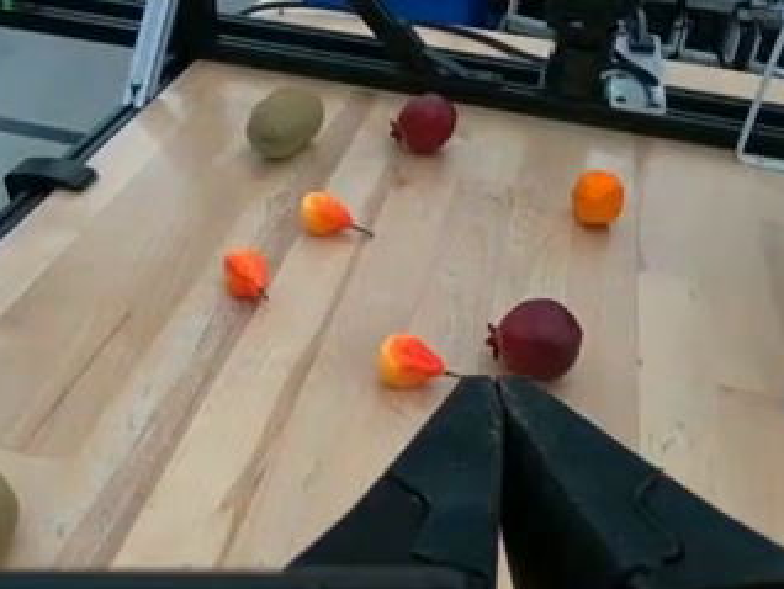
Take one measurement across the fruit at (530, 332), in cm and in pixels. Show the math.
Physical size: about 4.5 cm
Endpoints: (510, 312), (568, 369)
Size in pixels = sqrt((568 - 510)^2 + (369 - 312)^2) = 81 px
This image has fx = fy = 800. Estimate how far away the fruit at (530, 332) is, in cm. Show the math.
Distance = focal length * physical size / size in pixels = 800 * 4.5 / 81 = 44.4 cm
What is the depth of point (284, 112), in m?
0.617
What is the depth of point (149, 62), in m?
0.689
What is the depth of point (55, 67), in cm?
251.6
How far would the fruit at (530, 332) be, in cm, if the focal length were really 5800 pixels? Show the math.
Distance = focal length * physical size / size in pixels = 5800 * 4.5 / 81 = 322.2 cm
